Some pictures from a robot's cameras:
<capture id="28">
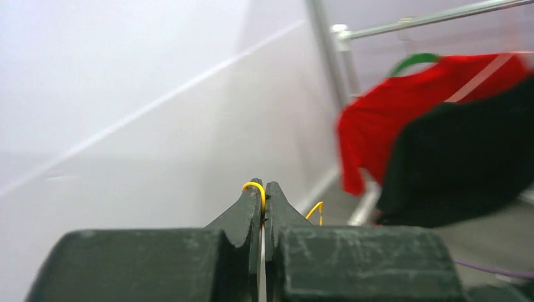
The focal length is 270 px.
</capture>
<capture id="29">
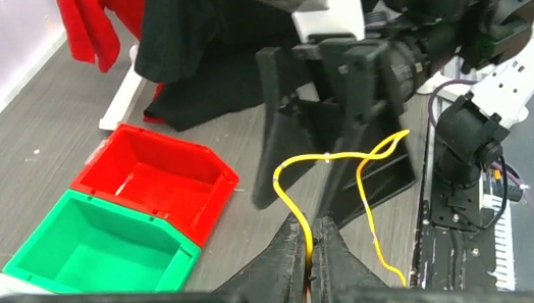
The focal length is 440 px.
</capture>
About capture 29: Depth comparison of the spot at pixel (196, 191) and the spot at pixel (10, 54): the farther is the spot at pixel (10, 54).
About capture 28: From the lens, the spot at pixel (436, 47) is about 0.705 m away.
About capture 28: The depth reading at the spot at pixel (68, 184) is 0.551 m.
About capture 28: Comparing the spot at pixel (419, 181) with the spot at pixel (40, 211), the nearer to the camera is the spot at pixel (40, 211).
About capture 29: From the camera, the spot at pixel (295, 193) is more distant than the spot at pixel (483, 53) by 0.308 m.
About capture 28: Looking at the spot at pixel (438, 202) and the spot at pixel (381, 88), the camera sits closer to the spot at pixel (381, 88).
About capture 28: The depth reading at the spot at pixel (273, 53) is 0.819 m.
